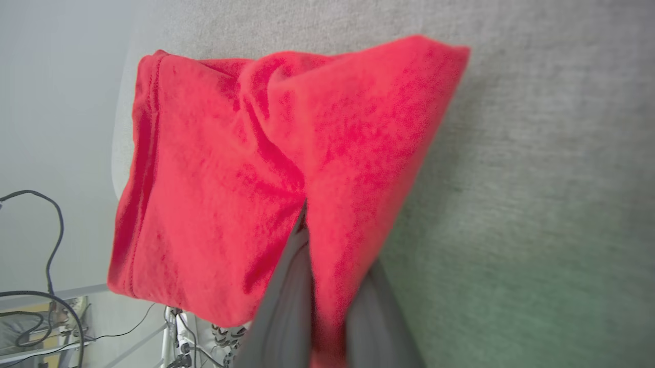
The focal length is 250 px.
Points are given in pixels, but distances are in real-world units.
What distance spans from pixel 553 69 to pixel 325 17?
3.88 inches

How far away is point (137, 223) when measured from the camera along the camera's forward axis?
0.161 m

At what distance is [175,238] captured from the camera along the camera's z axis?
0.472ft

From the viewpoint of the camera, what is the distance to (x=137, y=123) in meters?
0.167

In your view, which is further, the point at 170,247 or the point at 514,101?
the point at 170,247

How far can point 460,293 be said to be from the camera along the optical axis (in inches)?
3.46

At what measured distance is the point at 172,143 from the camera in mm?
152

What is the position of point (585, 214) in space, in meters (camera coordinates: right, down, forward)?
(0.071, 0.009, 0.066)

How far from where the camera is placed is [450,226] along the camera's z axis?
0.288 ft

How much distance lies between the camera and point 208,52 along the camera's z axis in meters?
0.198

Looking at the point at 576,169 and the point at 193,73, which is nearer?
the point at 576,169

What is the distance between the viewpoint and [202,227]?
5.17 inches

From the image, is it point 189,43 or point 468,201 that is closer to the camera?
point 468,201

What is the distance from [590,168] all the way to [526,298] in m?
0.043

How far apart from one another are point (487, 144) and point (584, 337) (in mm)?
62

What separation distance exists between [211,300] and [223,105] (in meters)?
0.103

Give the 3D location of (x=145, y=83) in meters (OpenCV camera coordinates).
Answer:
(-0.123, -0.067, 0.166)

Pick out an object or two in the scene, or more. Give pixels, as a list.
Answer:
- red cloth [230,168]
